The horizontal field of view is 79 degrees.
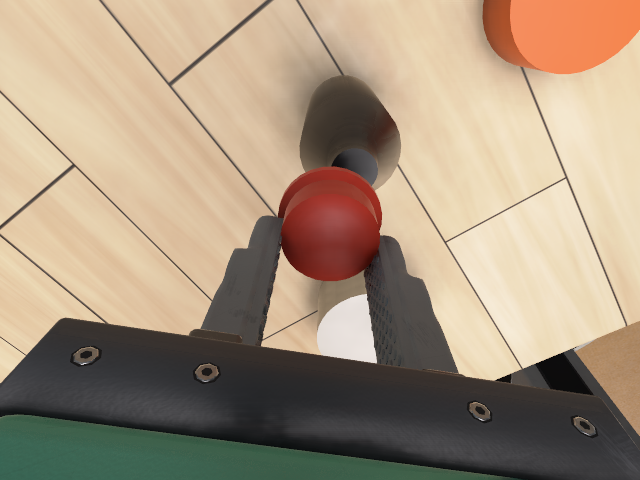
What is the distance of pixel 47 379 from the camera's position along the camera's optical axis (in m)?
0.06

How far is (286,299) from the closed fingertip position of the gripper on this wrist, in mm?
267

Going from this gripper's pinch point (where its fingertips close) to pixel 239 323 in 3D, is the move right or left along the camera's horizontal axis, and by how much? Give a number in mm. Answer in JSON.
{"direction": "left", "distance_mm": 23}

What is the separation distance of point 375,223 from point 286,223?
0.03 m

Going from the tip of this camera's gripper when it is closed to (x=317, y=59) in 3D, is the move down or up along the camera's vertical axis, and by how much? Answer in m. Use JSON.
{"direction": "up", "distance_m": 0.145}

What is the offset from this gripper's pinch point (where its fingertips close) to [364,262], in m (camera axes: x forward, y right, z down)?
(-0.014, 0.015, 0.006)

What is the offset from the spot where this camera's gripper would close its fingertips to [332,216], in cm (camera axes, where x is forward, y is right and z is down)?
(-2.5, 0.2, -1.1)

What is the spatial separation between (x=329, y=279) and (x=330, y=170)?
0.04m

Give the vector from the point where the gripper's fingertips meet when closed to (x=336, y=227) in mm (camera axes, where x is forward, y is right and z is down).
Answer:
(-23, 4, -7)

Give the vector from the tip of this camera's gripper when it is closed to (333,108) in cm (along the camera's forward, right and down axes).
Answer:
(5.1, 0.5, -7.5)

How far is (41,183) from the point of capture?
361mm

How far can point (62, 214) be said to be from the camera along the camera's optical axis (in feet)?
1.23

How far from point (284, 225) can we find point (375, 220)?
0.111 ft

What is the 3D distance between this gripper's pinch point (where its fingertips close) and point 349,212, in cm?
2.9

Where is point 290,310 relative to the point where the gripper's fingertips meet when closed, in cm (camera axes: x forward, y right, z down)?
(26.4, -3.5, 7.5)

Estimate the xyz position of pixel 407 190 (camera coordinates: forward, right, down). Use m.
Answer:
(0.359, 0.080, -0.045)

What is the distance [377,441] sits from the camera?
63 mm

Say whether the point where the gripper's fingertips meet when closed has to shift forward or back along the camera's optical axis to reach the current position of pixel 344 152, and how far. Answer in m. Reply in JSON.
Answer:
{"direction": "forward", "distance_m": 0.028}

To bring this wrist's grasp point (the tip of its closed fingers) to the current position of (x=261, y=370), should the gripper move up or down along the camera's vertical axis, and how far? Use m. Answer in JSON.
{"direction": "down", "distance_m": 0.021}

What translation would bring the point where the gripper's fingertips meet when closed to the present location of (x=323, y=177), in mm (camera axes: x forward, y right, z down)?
(-11, -1, -27)
